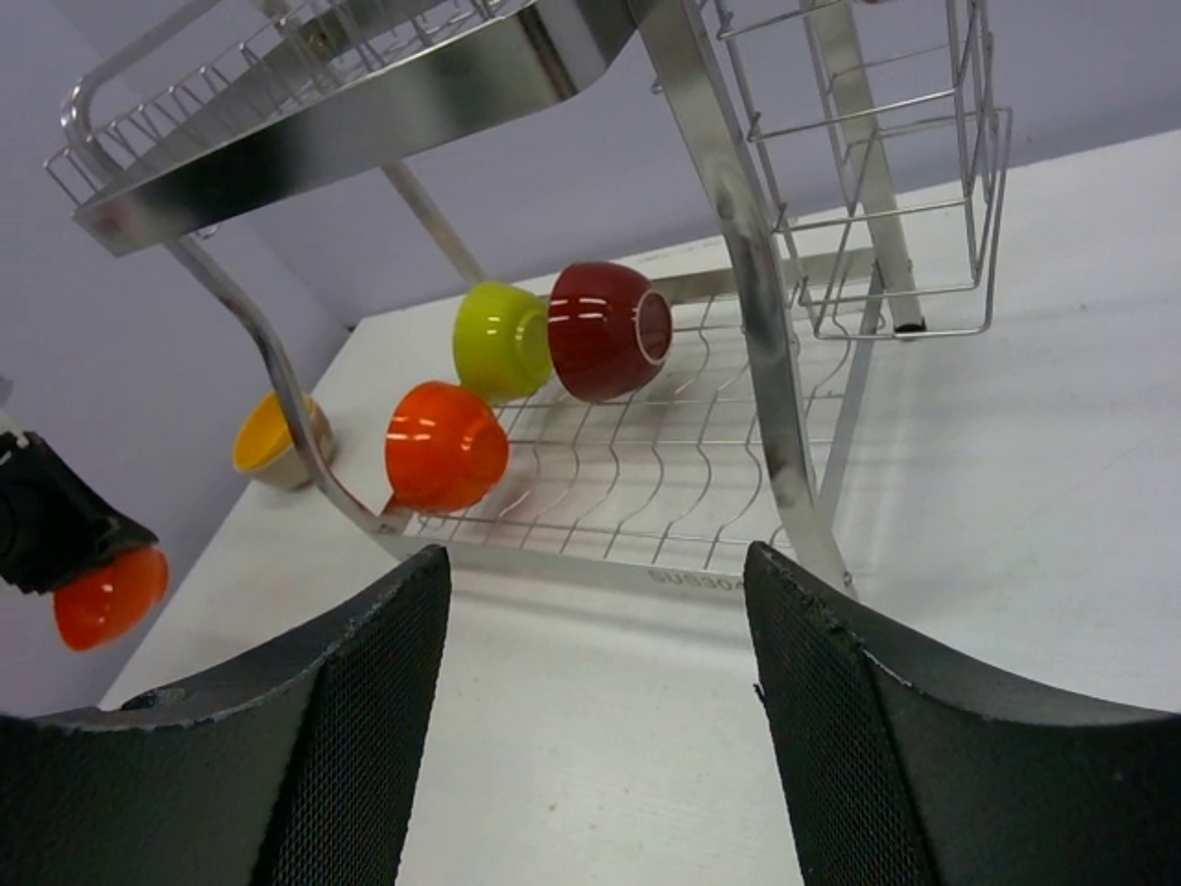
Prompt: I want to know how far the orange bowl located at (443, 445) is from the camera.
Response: Estimated at 55.3 cm.

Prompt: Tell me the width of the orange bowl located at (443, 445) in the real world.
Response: I'd put it at 9.8 cm.

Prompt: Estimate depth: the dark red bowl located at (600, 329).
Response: I'd say 52.6 cm.

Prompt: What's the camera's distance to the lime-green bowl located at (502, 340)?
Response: Its depth is about 60.2 cm.

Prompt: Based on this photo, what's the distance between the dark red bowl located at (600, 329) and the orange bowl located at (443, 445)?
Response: About 14.8 cm.

